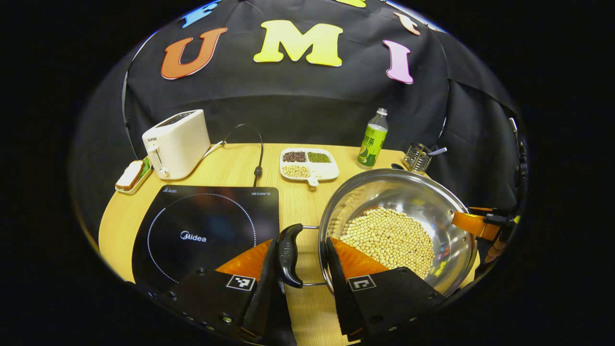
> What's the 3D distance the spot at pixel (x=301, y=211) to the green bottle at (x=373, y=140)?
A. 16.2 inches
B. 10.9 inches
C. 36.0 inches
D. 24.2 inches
B
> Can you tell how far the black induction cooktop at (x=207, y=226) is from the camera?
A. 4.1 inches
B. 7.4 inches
B
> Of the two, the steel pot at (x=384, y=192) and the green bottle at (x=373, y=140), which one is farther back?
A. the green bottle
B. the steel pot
A
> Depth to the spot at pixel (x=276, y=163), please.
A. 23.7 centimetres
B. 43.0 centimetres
B
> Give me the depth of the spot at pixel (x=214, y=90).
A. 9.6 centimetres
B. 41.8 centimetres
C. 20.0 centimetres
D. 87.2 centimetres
B
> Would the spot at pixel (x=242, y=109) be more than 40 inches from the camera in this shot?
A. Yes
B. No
B
